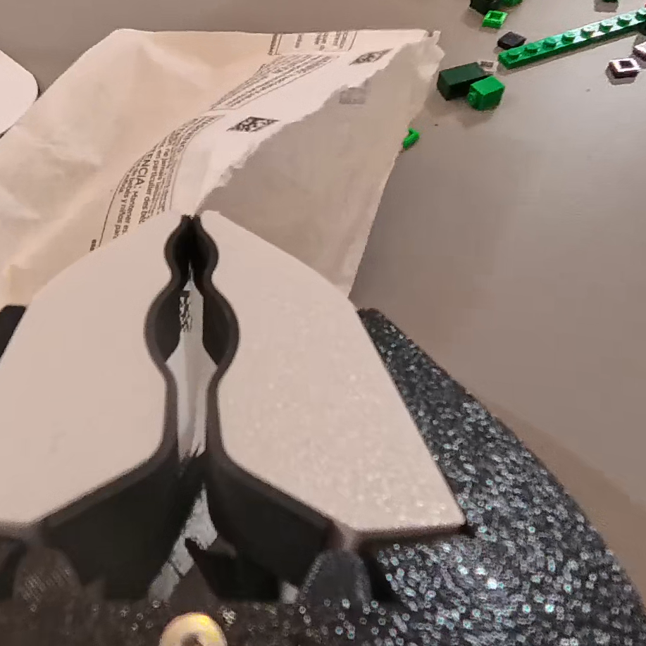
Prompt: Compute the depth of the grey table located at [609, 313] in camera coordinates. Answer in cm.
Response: That's 19.6 cm.

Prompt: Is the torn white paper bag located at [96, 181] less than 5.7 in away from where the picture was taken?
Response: no

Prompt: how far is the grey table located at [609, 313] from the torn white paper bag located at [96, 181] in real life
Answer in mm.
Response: It's about 171 mm.

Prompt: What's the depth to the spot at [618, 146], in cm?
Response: About 23.0 cm from the camera.

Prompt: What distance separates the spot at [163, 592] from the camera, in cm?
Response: 15.0 cm, roughly.

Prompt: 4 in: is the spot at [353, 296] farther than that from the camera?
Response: yes

